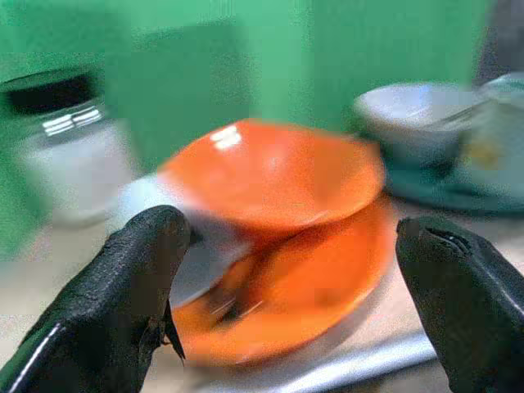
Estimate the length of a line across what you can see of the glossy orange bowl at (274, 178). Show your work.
Actual size ~ 17.1 cm
Endpoints: (165, 164), (377, 193)
Size in the image = sqrt((377 - 165)**2 + (193 - 164)**2) = 214 px
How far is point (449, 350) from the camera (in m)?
0.07
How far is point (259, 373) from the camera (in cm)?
19.9
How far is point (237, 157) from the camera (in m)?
0.34
